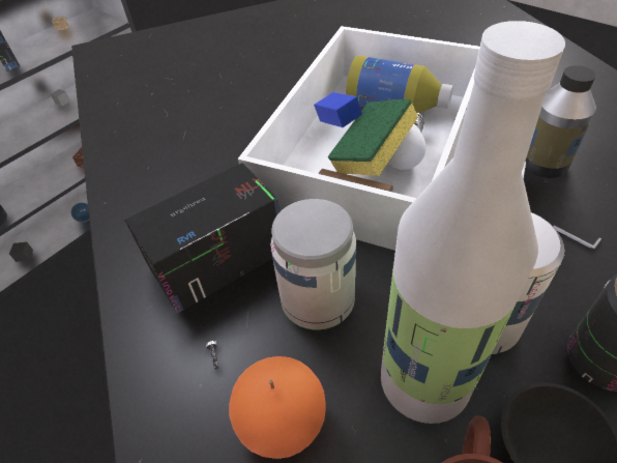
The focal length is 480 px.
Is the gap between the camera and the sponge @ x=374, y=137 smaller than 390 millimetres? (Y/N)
N
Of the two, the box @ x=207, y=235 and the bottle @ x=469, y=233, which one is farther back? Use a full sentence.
Of the two, the box @ x=207, y=235 and the bottle @ x=469, y=233, the farther is the box.
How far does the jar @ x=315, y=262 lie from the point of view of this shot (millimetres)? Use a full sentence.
The distance from the camera to the jar @ x=315, y=262 is 369 millimetres.
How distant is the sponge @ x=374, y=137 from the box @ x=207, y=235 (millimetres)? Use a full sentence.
The sponge @ x=374, y=137 lies at a distance from the box @ x=207, y=235 of about 211 millimetres.
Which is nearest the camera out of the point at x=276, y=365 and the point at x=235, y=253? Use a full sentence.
Out of the point at x=276, y=365 and the point at x=235, y=253, closest to the camera is the point at x=276, y=365.
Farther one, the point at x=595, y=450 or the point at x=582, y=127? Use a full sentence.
Between the point at x=595, y=450 and the point at x=582, y=127, the more distant from the lens is the point at x=582, y=127.
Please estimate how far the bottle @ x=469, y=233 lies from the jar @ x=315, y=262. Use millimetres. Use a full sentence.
The jar @ x=315, y=262 lies at a distance from the bottle @ x=469, y=233 of about 156 millimetres.
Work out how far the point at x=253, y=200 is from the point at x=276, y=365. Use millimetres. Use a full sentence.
Measured in 3D, the distance from the point at x=253, y=200 to the point at x=276, y=365 is 162 millimetres.
